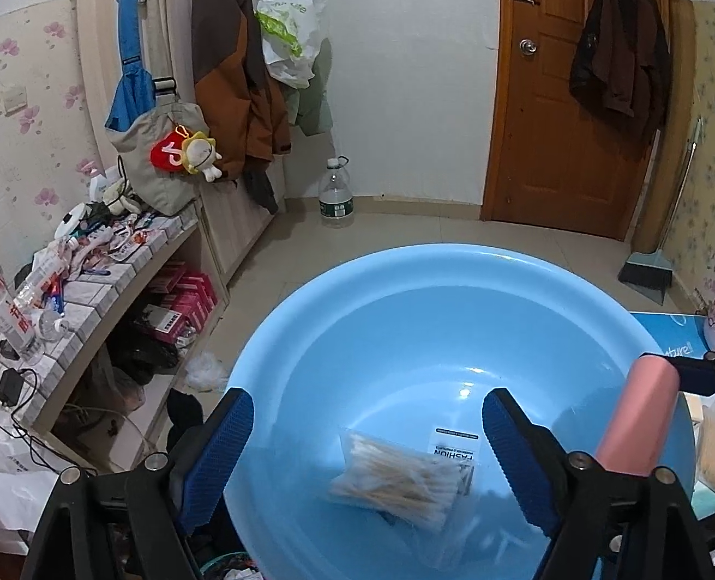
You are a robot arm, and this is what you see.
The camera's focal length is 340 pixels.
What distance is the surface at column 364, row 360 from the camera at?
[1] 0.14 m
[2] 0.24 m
[2] 0.24 m
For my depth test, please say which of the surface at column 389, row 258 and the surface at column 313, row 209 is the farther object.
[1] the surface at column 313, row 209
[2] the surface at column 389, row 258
[1] the surface at column 313, row 209
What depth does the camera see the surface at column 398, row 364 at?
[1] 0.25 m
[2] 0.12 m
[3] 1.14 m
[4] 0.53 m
[1] 0.25 m
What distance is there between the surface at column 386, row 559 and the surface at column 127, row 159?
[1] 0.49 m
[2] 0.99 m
[2] 0.99 m
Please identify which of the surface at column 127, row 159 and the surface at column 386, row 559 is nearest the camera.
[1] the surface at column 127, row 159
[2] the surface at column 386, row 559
[2] the surface at column 386, row 559
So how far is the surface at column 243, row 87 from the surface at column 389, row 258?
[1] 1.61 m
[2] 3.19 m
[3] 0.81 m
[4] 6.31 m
[3] 0.81 m
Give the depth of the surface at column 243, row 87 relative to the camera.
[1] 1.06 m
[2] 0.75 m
[2] 0.75 m
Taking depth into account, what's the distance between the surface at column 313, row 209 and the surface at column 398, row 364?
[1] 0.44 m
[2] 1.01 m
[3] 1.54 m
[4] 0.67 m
[3] 1.54 m
